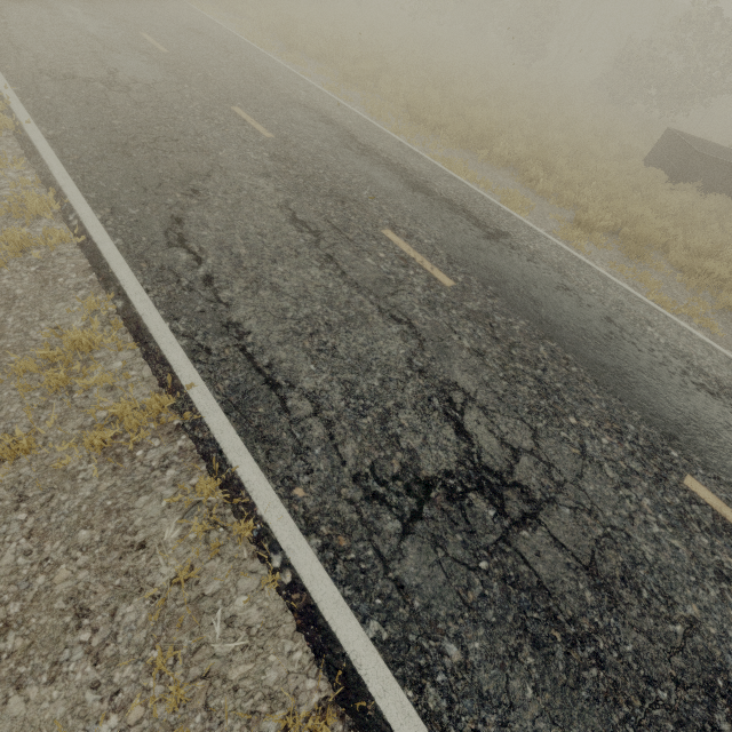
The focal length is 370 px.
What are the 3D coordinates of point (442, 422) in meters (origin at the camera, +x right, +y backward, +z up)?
(0.77, -3.71, -0.57)

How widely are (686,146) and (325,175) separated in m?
12.9

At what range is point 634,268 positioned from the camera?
7.56m

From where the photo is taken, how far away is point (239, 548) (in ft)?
9.02

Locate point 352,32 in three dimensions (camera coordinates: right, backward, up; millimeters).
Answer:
(-640, -17812, 16226)

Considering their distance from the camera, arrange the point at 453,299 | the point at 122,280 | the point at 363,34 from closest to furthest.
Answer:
the point at 122,280, the point at 453,299, the point at 363,34

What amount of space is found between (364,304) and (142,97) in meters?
6.74

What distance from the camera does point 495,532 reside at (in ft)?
10.2

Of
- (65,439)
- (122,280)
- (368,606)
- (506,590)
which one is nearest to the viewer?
(368,606)

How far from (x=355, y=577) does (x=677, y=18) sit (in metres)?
27.2

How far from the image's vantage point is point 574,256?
23.3ft

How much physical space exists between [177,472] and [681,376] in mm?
6392

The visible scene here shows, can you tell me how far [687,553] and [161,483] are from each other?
467 cm

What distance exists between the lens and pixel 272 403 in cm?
349

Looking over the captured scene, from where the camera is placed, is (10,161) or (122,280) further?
(10,161)

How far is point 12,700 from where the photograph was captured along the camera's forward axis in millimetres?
2086

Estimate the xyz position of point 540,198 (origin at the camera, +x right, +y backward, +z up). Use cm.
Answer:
(440, -924, 423)

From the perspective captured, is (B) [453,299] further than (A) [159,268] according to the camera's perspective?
Yes

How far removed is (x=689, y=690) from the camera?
8.70 feet

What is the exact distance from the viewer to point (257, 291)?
4391 mm

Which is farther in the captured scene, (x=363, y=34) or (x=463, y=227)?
(x=363, y=34)

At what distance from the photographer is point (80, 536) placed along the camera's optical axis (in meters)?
2.64

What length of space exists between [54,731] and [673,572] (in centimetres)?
457
